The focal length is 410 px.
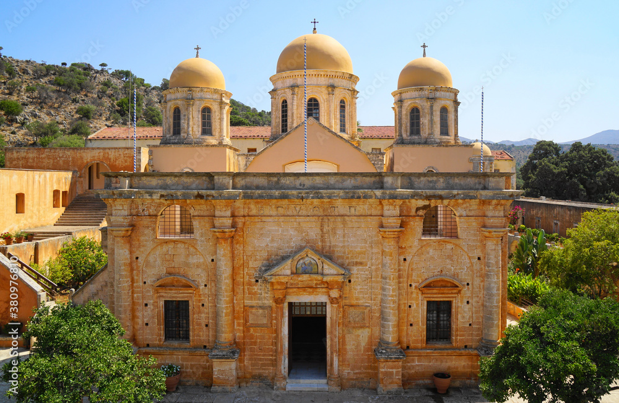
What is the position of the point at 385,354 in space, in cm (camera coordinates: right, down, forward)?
(229, 462, 1227)

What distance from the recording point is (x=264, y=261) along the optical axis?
12.8 m

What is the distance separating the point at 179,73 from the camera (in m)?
22.8

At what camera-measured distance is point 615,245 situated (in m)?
15.1

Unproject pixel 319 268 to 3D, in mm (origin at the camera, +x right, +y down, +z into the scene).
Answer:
(295, 2054, 12477)

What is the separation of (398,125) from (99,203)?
71.3 feet

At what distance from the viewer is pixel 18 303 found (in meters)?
15.8

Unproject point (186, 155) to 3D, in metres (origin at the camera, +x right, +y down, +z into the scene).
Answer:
(-6.94, -2.57, 22.81)

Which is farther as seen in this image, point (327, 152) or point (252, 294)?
point (327, 152)

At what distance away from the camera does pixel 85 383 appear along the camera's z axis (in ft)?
28.6

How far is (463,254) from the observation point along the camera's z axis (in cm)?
1274

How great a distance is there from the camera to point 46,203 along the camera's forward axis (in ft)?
87.6

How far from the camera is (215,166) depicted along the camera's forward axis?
2277 cm

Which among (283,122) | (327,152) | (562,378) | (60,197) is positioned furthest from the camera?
(60,197)

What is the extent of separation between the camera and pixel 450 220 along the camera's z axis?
1449cm

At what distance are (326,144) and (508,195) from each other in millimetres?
7931

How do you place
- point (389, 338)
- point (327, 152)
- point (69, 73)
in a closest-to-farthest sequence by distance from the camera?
point (389, 338), point (327, 152), point (69, 73)

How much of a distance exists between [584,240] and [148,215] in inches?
637

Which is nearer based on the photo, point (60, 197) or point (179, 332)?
point (179, 332)

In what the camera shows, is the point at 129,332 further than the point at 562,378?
Yes

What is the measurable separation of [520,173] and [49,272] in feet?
190

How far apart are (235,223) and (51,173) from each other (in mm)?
21157

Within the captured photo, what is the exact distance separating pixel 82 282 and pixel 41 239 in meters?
4.61
